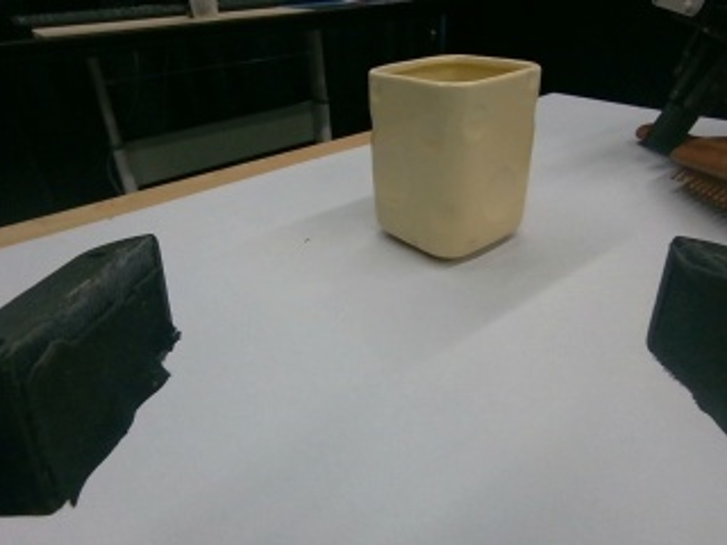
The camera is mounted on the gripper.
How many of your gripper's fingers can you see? Two fingers
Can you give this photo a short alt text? Cream square cup on a white tabletop
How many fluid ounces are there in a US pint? There are 16 US fluid ounces in a US pint.
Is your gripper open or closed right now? My gripper is open, with its two dark fingers spread wide apart.
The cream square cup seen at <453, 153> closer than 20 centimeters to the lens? No
